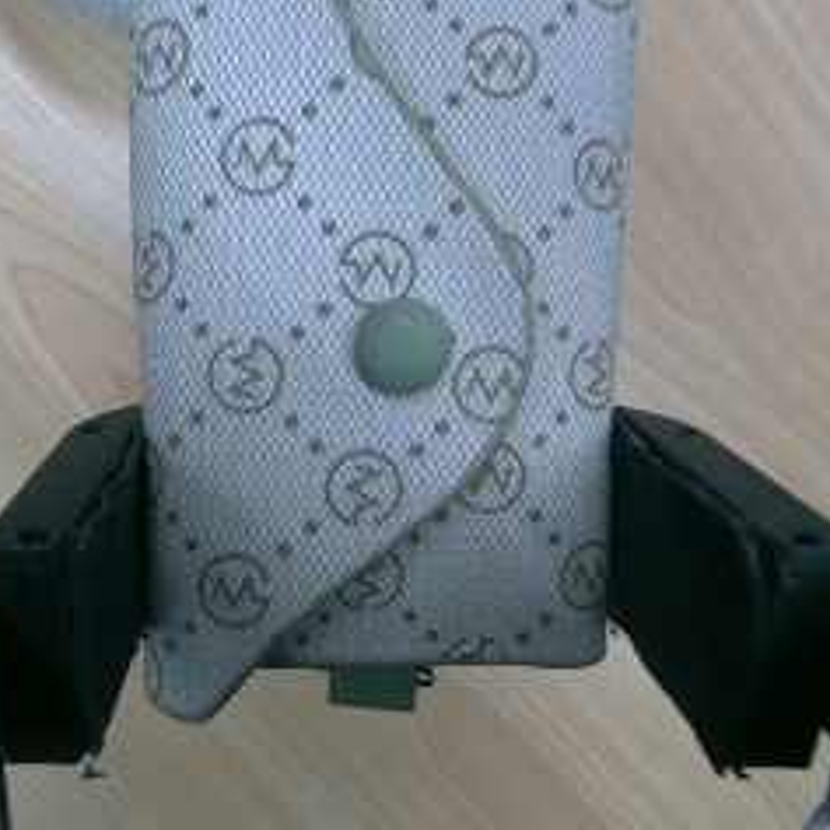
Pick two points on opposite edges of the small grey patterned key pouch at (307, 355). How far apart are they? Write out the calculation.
True span ≈ 5.0 cm
Opposite edges: (141, 355), (614, 355)
Apparent span = 614 − 141 = 473 px
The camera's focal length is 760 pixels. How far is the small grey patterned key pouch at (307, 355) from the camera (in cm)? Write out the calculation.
Depth = focal length × true span / apparent span = 760 × 5.0 / 473 = 8.0 cm
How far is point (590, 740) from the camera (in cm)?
21.2
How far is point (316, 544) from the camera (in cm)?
7.7
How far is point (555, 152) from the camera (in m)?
0.078
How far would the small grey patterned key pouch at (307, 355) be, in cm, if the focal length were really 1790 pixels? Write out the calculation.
Depth = focal length × true span / apparent span = 1790 × 5.0 / 473 = 18.9 cm
